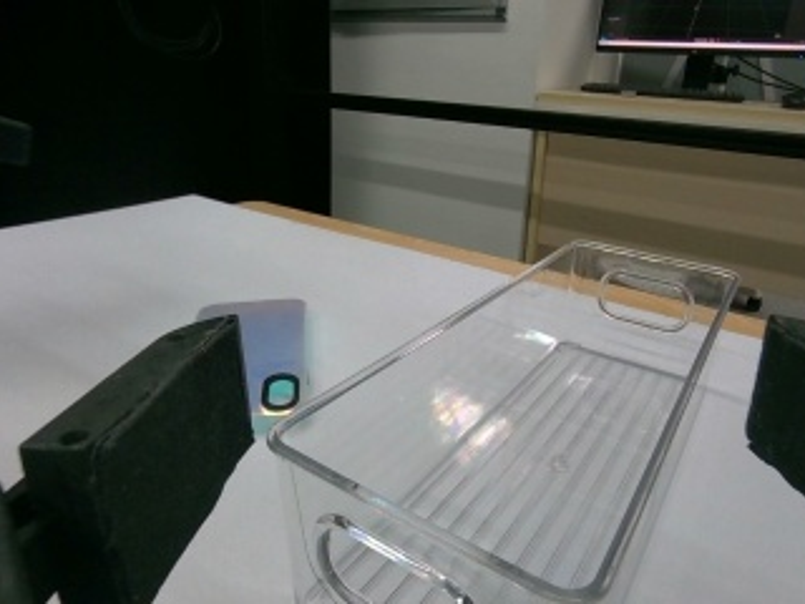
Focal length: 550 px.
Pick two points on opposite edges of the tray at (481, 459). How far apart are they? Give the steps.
Real size ≈ 12.1 cm
Edge pixels: (288, 421), (688, 421)
Apparent size = 688 - 288 = 400 px
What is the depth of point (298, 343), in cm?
33.8
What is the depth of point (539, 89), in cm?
146.3
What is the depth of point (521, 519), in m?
0.223
